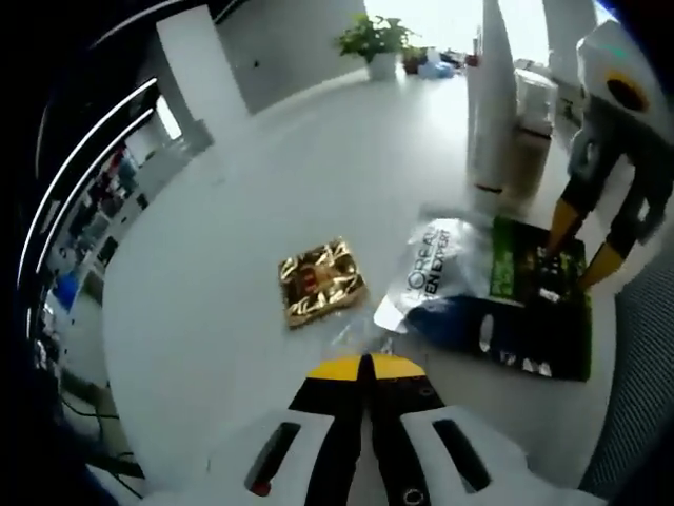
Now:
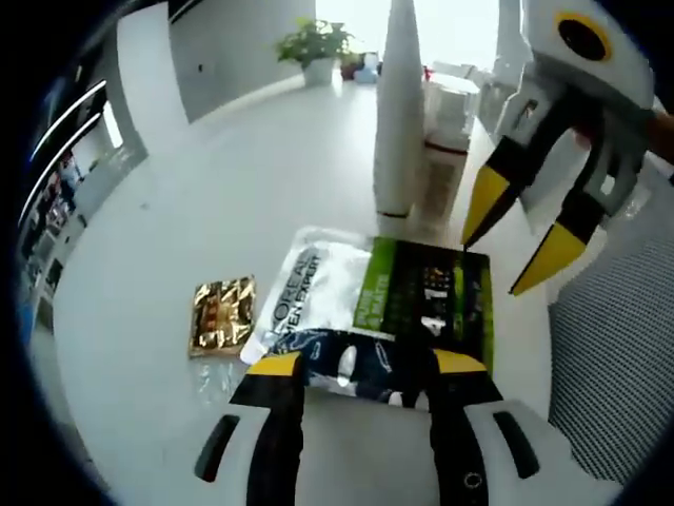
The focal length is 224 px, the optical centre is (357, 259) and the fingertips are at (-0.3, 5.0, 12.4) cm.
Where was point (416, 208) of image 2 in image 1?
[506, 186]
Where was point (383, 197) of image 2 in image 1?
[485, 171]
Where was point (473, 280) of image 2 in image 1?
[574, 262]
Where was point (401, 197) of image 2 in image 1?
[500, 173]
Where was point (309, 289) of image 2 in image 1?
[443, 259]
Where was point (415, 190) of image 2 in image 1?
[508, 169]
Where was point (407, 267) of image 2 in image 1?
[524, 245]
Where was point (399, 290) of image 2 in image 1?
[521, 265]
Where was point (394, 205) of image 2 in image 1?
[494, 180]
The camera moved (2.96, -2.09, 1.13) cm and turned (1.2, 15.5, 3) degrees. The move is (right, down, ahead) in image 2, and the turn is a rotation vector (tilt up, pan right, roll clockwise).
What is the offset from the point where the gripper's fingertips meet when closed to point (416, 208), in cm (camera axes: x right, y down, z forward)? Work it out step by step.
Match in image 1: (506, 186)
Lens distortion: too large to triangulate
Depth ≈ 14.5 cm
Right of the camera ≈ 4.0 cm
Down from the camera ≈ -3.5 cm
Offset = (right, down, depth) − fingertips = (4.0, -3.5, 14.5) − (-0.3, 5.0, 12.4) = (4.3, -8.5, 2.1) cm
Is that point where the fingertips would close? no
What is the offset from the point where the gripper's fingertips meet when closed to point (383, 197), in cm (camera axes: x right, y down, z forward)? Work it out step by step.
Match in image 1: (485, 171)
Lens distortion: too large to triangulate
Depth ≈ 13.9 cm
Right of the camera ≈ 1.7 cm
Down from the camera ≈ -4.0 cm
Offset = (right, down, depth) − fingertips = (1.7, -4.0, 13.9) − (-0.3, 5.0, 12.4) = (2.0, -9.0, 1.5) cm
Is that point where the fingertips would close? no
